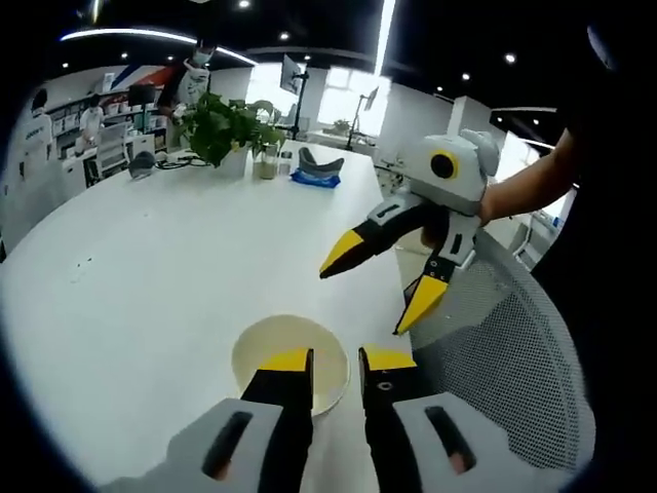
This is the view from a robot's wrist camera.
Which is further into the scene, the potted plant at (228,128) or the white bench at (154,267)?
potted plant
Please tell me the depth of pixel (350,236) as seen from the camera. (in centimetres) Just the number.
19.2
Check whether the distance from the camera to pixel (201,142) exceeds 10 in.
Yes
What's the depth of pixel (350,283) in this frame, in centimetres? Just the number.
35.6
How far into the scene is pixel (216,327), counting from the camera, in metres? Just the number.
0.230
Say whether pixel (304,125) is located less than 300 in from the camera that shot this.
Yes
